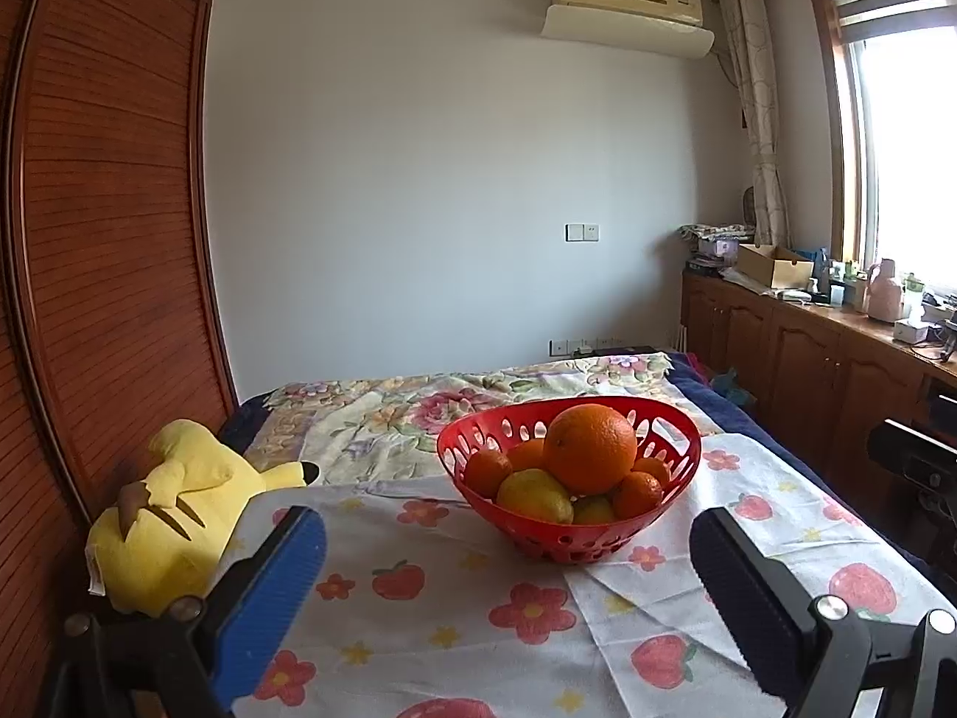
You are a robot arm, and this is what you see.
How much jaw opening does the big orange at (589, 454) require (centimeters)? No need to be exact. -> It's about 7 centimeters across.
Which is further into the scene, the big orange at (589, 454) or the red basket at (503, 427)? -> The farther one is the red basket.
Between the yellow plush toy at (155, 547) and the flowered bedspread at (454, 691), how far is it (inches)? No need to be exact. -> Straight line: 18 inches.
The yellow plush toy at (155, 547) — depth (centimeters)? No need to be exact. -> Depth: 43 centimeters.
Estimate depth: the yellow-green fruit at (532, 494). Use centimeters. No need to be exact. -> Maybe 35 centimeters.
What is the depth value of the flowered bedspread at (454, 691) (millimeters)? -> That's 262 millimeters.
